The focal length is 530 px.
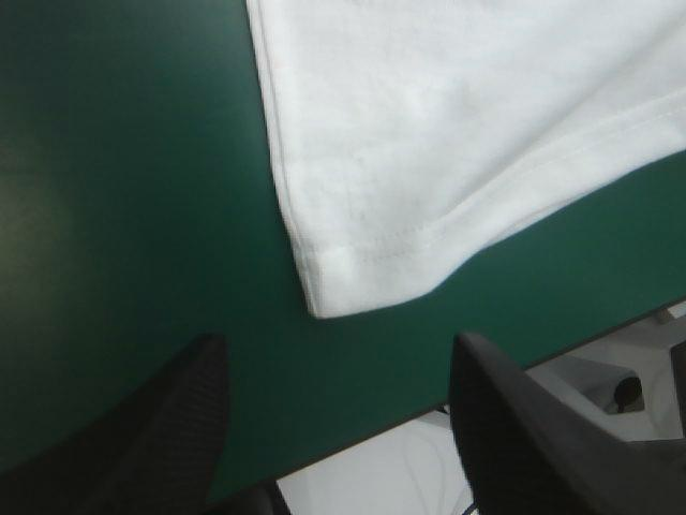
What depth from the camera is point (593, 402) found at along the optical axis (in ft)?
1.29

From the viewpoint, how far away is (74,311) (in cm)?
15.3

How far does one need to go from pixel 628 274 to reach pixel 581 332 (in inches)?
1.07

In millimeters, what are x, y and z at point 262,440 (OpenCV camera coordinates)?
(-25, 69, 176)

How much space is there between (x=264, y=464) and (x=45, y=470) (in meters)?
0.12

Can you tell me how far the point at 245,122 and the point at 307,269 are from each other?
0.05 meters

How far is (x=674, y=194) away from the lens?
0.19 metres

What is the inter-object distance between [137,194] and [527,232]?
0.13 meters

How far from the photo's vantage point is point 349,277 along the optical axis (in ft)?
0.54

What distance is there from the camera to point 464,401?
0.11m

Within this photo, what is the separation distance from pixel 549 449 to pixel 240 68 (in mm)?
120

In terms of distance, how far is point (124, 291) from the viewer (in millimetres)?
155

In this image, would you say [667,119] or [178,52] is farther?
[667,119]

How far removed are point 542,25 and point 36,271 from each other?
165 mm

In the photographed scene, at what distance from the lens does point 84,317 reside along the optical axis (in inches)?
6.07

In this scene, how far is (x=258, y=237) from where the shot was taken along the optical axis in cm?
16.1

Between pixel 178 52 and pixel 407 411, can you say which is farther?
pixel 407 411

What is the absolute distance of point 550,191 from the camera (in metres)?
0.18

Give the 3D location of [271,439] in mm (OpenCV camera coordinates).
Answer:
(-22, 69, 178)

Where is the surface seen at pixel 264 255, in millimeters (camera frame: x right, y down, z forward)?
(-23, 8, 163)
